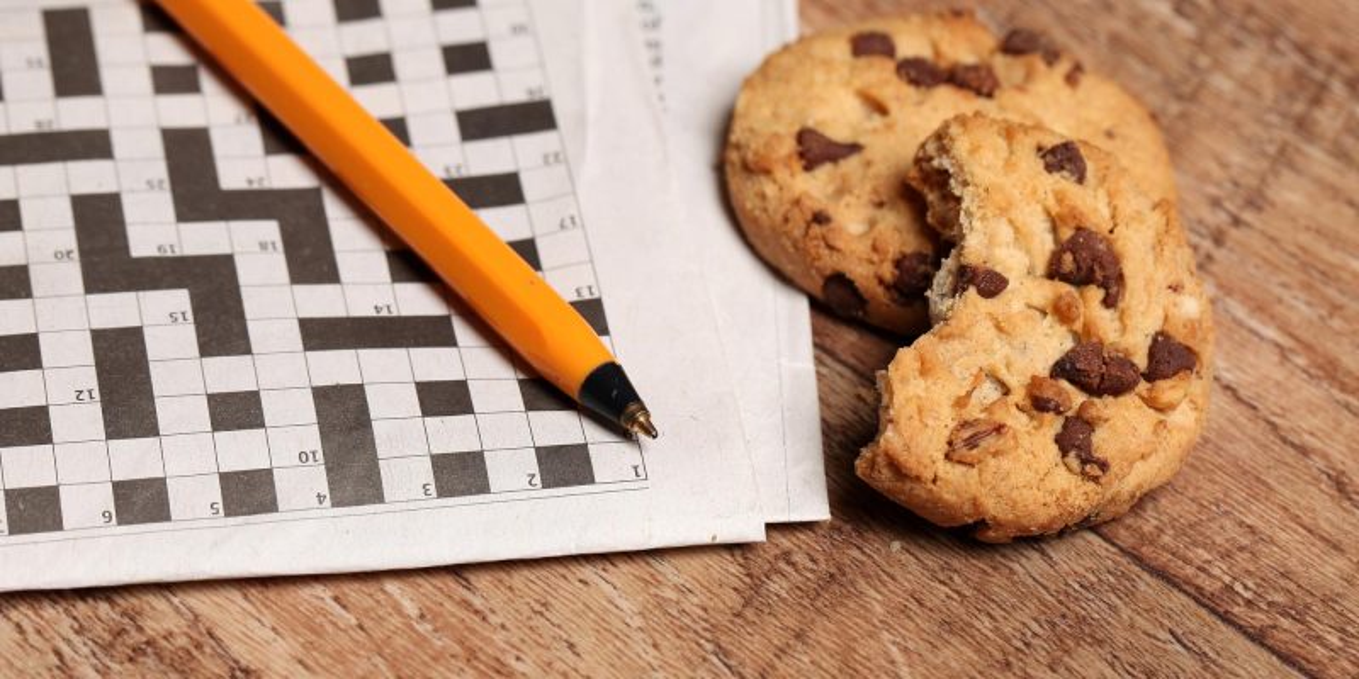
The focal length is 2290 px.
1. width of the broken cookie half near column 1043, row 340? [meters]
About 0.039 m
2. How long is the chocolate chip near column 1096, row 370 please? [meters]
About 0.011 m
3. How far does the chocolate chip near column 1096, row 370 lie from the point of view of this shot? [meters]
About 0.287 m
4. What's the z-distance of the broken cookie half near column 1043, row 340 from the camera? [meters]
About 0.291 m
